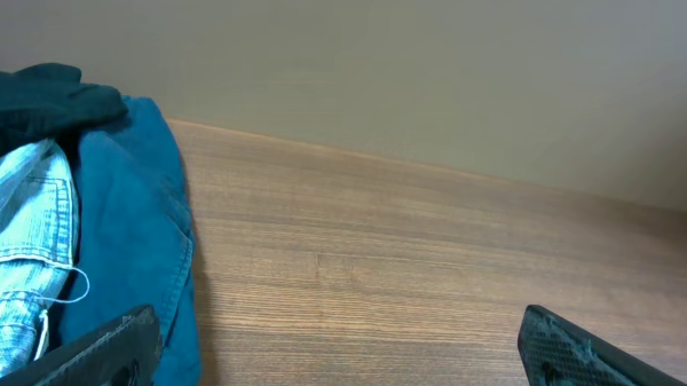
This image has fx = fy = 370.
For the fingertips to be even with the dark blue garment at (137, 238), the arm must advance 6.0 in.
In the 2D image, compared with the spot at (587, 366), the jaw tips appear higher.
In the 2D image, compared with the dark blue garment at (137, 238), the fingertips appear lower.
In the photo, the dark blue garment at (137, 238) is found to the left of the gripper.
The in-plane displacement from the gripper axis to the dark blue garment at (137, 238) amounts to 5.8 in to the left and 2.9 in down.
